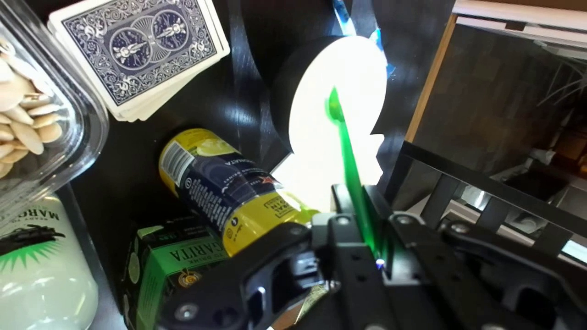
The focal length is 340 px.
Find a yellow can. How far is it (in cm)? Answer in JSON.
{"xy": [217, 181], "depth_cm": 21.1}
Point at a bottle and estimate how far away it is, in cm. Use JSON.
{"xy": [47, 283], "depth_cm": 14.7}
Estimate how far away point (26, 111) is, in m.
0.152
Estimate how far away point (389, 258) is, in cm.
12.9
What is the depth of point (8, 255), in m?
0.154
